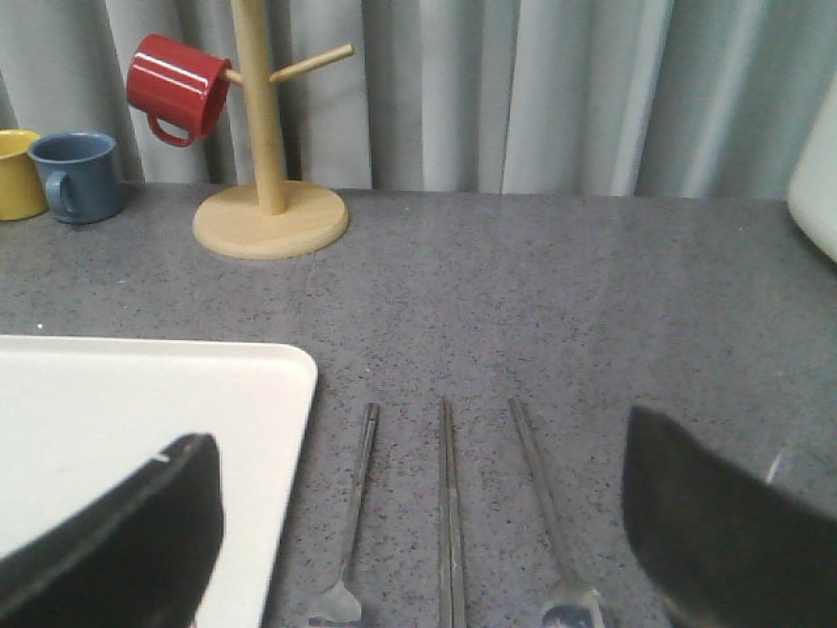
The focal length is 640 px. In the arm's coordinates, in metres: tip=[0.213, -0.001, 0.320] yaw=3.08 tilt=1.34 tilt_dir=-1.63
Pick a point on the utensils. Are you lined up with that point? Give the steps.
Utensils: at (449, 525)
Where the gripper would land if lowered vertically: below the picture
Offset right in the picture ≈ 0.009 m
Offset up in the picture ≈ 0.146 m
Picture right, in the arm's axes = (cos(yaw), sin(yaw)) = (cos(3.08), sin(3.08)) = (-0.998, 0.062)
Picture up, in the arm's axes = (-sin(yaw), cos(yaw)) = (-0.062, -0.998)
Move = offset right * picture right + offset up * picture up = 0.009 * (-0.998, 0.062) + 0.146 * (-0.062, -0.998) = (-0.018, -0.145) m
New position = tip + move = (0.213, -0.001) + (-0.018, -0.145) = (0.195, -0.146) m
Length of the move = sqrt((-0.018)^2 + (-0.145)^2) = 0.146 m
Lined up (within 0.02 m)? 0.146 >= 0.02, so no
